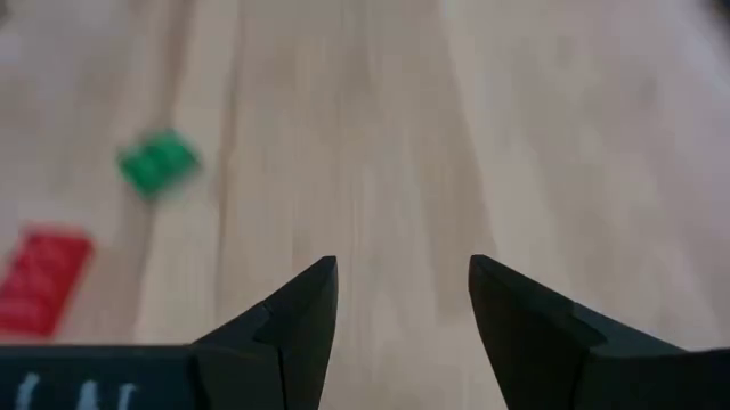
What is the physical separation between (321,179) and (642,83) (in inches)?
12.11

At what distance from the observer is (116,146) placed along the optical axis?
26.6 cm

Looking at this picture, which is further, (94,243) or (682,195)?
(682,195)

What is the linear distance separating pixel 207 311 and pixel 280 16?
0.876ft

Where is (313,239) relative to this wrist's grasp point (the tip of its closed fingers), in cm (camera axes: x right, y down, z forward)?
(-4.6, 0.2, 13.5)

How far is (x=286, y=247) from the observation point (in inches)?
9.47

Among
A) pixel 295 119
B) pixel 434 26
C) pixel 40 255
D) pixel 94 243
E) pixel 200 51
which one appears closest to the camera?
pixel 40 255

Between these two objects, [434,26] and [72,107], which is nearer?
[72,107]

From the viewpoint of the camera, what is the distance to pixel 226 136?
0.906 feet

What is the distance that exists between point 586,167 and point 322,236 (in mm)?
212

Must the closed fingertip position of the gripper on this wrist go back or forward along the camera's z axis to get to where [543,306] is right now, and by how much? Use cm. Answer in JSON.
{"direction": "back", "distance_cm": 3.7}

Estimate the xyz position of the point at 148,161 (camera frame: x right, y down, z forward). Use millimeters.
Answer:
(-143, -31, 241)

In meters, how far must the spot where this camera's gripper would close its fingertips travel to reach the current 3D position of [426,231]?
0.15

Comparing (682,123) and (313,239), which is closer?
(313,239)

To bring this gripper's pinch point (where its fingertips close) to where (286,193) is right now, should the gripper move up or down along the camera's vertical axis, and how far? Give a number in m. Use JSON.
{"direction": "up", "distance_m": 0.029}

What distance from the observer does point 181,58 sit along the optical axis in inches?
12.12

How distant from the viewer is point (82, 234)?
233mm

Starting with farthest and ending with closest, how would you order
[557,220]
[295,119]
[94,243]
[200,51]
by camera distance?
[200,51] > [295,119] > [557,220] > [94,243]

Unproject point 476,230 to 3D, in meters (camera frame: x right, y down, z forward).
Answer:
(0.076, 0.016, 0.256)

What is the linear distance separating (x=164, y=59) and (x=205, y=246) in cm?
17.6

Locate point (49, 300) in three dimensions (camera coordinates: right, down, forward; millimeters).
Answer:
(-180, 52, 208)

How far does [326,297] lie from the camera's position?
0.09 m

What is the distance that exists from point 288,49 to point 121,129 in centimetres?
14.7

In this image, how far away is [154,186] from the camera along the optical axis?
0.782 ft

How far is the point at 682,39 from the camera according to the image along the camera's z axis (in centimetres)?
36.7

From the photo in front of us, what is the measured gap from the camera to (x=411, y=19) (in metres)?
0.35

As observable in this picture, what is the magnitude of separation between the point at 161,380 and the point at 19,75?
1.235 ft
